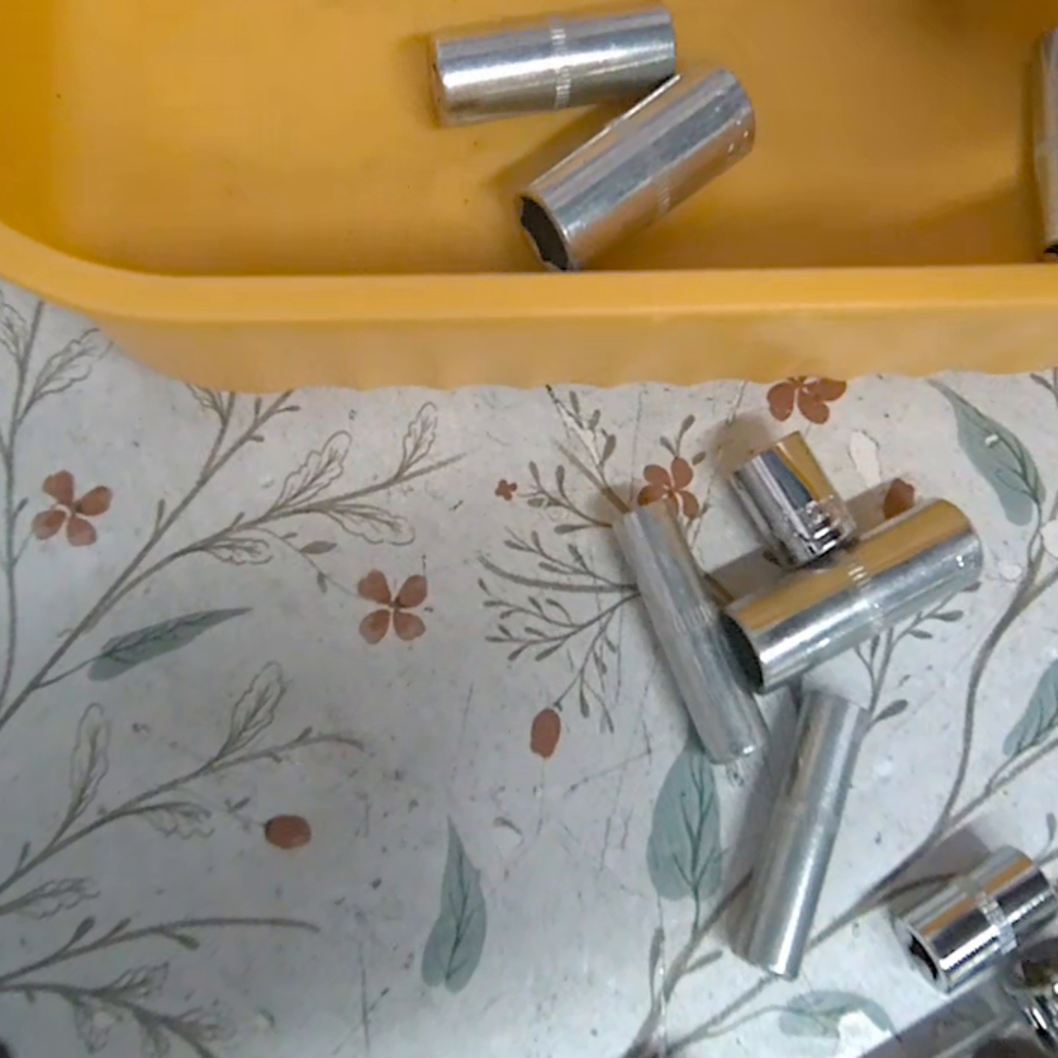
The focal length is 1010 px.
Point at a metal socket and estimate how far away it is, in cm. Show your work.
Position in the image: (876, 584)
Edge pixels: (734, 658), (972, 531)
Size in the image = √((972 - 734)² + (658 - 531)²) = 270 px
True size ≈ 5.1 cm
Distance = focal length × true size / size in the image = 1010 × 5.1 / 270 = 19.1 cm
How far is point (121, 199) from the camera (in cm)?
20.2
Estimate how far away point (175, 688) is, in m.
0.185
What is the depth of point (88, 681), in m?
0.184
